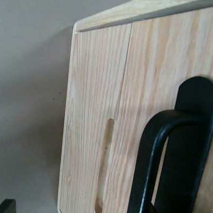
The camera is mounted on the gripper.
the bar at (146,171) separation from fingertips = 7 cm
